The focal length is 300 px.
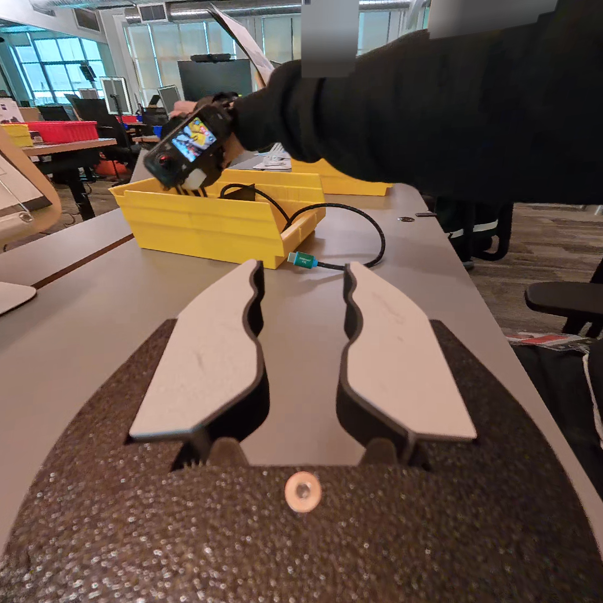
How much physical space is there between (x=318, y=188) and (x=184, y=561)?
0.558m

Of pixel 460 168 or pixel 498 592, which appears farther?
pixel 460 168

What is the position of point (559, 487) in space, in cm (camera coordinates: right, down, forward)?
(4.7, 3.3, 5.4)

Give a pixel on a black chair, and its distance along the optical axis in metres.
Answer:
(582, 302), 0.408 metres

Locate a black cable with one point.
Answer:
[383, 242]

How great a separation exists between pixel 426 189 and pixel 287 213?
296mm

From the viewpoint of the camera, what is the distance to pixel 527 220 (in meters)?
2.816

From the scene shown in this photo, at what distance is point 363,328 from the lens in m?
0.089

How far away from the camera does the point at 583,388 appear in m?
0.306

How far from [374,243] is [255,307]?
456 mm

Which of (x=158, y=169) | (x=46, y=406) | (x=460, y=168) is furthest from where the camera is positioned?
(x=158, y=169)

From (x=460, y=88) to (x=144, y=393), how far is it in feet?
1.117

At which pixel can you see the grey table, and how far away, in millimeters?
(106, 299), 382 millimeters

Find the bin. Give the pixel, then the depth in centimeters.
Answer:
(220, 226), 42.3 centimeters

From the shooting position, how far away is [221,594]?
0.041 metres

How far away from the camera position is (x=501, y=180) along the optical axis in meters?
0.294

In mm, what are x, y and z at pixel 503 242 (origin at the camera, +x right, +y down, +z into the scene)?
(784, -237, 1119)

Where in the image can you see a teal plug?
(301,260)

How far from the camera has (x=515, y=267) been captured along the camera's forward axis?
1994mm

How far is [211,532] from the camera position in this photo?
46mm

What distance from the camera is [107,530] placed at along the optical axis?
0.154 ft

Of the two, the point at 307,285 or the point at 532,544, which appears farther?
the point at 307,285
